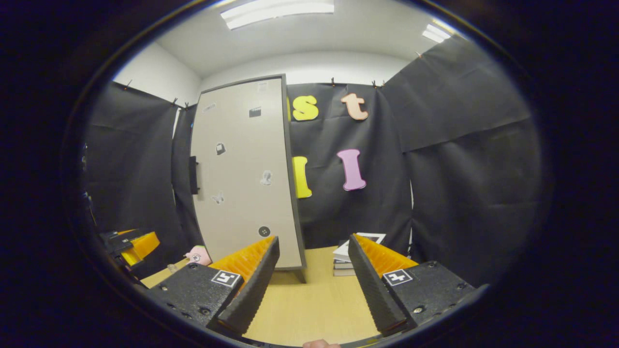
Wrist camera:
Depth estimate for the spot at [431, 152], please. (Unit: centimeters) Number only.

76.3

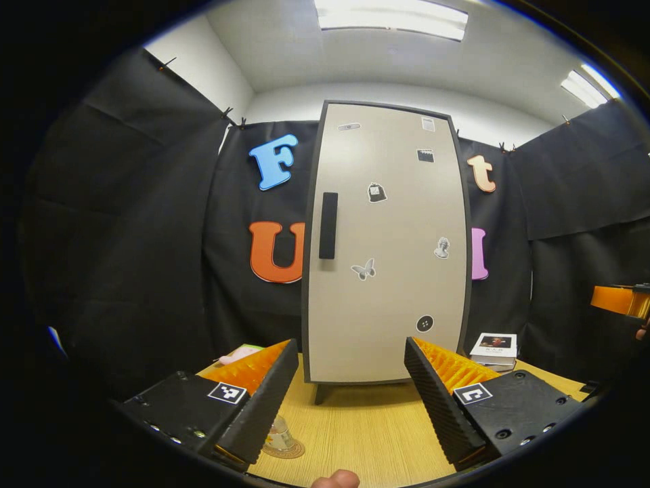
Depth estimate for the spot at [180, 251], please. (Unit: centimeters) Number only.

80.4

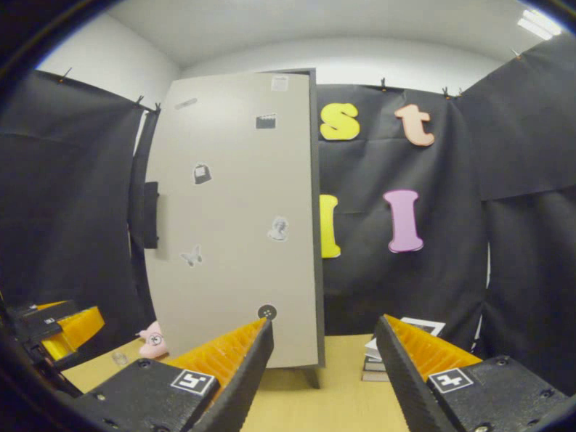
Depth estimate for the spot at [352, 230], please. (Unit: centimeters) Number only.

87.7

